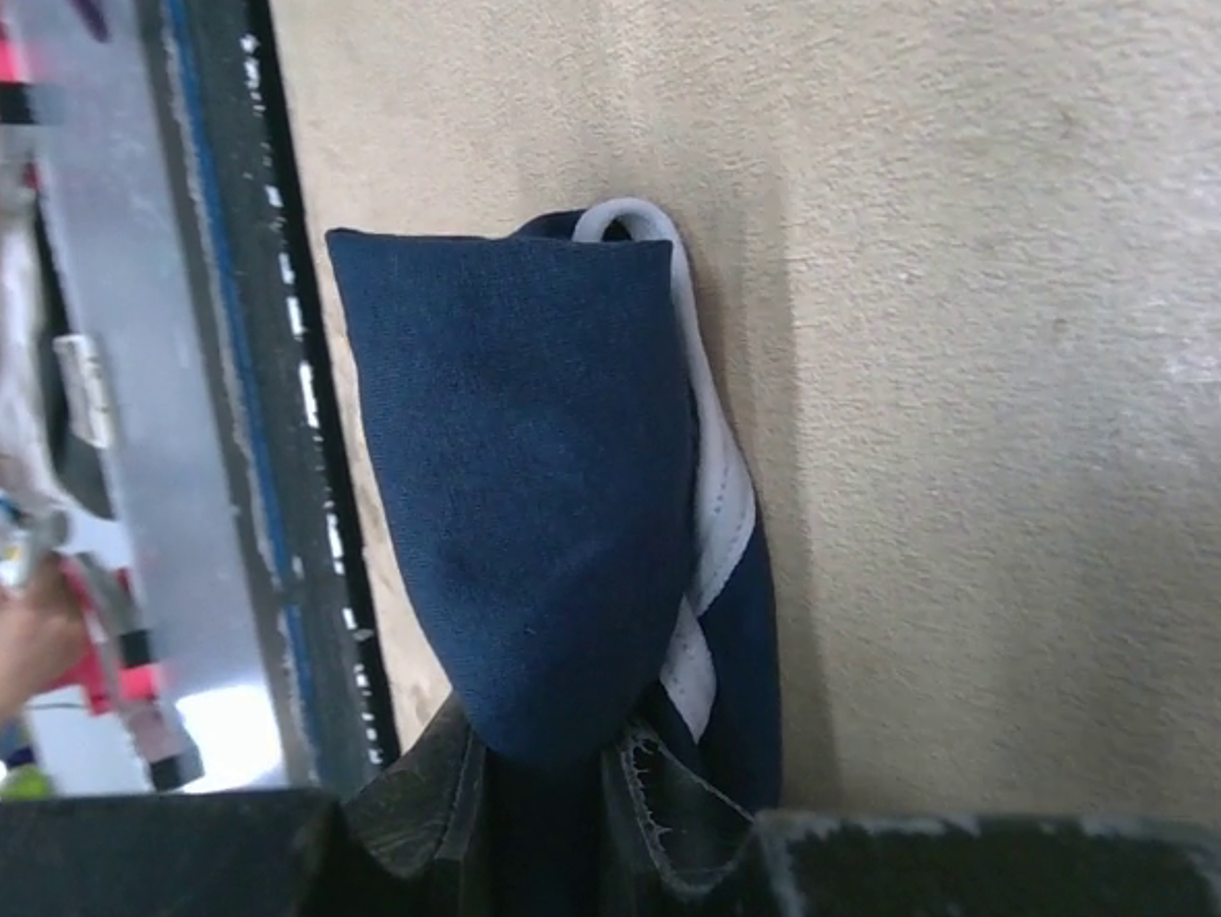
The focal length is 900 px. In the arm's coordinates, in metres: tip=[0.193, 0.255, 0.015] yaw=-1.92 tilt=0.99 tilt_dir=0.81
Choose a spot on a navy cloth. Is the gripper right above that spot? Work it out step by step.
Navy cloth: pixel (520, 355)
Going straight down, the gripper lands at: (621, 671)
Error right in the picture ≈ 0.014 m (measured parallel to the ground, though from here the point appears left of the landing spot)
Error up in the picture ≈ 0.063 m
Picture right, in the arm's axes = (cos(yaw), sin(yaw)) = (cos(-1.92), sin(-1.92)) = (-0.342, -0.940)
Picture up, in the arm's axes = (-sin(yaw), cos(yaw)) = (0.940, -0.342)
Move = error right × picture right + error up × picture up = 0.014 × (-0.342, -0.940) + 0.063 × (0.940, -0.342) = (0.054, -0.035) m
Target = tip + move = (0.193, 0.255) + (0.054, -0.035) = (0.247, 0.220) m
Distance to move = √(0.054² + (-0.035)²) = 0.064 m
Lined up (within 0.02 m)? 0.064 ≥ 0.02, so no
